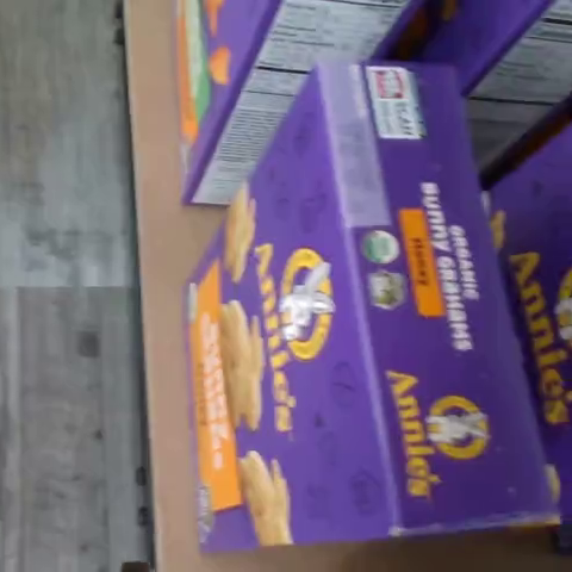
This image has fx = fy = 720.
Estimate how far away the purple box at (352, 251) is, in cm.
20.2
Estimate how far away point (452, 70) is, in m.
0.223
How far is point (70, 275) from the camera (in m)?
0.456
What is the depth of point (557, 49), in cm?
29.3
